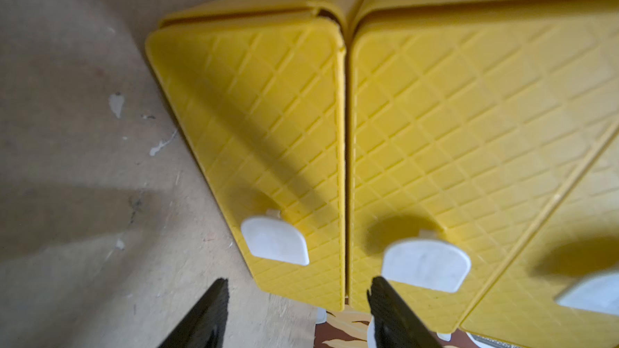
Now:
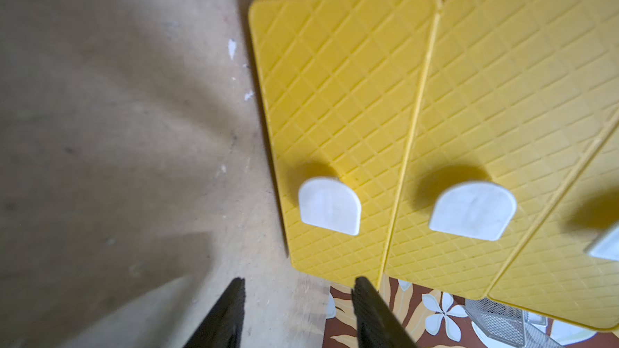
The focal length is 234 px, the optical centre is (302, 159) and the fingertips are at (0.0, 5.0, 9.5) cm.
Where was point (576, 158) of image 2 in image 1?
[535, 212]
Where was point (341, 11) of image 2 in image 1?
[239, 50]
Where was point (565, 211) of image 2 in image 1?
[530, 257]
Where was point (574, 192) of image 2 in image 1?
[539, 239]
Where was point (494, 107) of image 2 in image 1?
[436, 159]
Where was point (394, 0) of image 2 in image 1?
[291, 38]
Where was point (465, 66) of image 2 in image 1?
[394, 117]
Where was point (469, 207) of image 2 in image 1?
[419, 261]
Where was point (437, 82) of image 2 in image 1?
[366, 132]
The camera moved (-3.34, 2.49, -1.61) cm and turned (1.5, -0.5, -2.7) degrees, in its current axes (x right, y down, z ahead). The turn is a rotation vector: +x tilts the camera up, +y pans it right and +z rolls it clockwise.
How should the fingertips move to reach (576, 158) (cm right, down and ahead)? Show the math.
Same point in image 1: (535, 212)
Lens distortion: small
Corrected for the turn = (535, 212) rotated by (-1.5, 0.5, 2.7) degrees = (538, 230)
Disparity in y = 230 - 158 = 72 px
Pixels from centre = 230 - 159 = 71 px
Depth = (focal length × move down - pixels from centre × move ahead) / disparity = (234 × 2.49 - 71 × (-1.61)) / 72 = (582.66 - (-114.31)) / 72 = 696.97 / 72 = 9.7 cm
Right of the camera = (x - centre x) × depth / focal length = (576 - 302) × 9.7 / 234 = 11.4 cm
Down from the camera = (y - centre y) × depth / focal length = (158 - 159) × 9.7 / 234 = 0.0 cm
Offset = (right, down, depth) - fingertips = (11.4, 0.0, 9.7) - (0.0, 5.0, 9.5) = (11.4, -5.0, 0.2) cm
Would closing now pinch that exact spot? no
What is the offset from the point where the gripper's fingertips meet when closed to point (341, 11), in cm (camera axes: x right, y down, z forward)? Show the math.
Same point in image 1: (239, 50)
Lens distortion: small
Corrected for the turn = (239, 50) rotated by (-1.5, 0.5, 2.7) degrees = (247, 55)
Disparity in x = 247 - 341 = -94 px
Pixels from centre = 247 - 302 = -55 px
Depth = (focal length × move right - pixels from centre × move ahead) / disparity = (234 × (-3.34) - (-55) × (-1.61)) / (-94) = (-781.56 - 88.55) / (-94) = -870.11 / (-94) = 9.3 cm
Right of the camera ≈ 1.5 cm
Down from the camera ≈ -5.5 cm
Offset = (right, down, depth) - fingertips = (1.5, -5.5, 9.3) - (0.0, 5.0, 9.5) = (1.5, -10.5, -0.2) cm
Would closing now pinch that exact spot? no
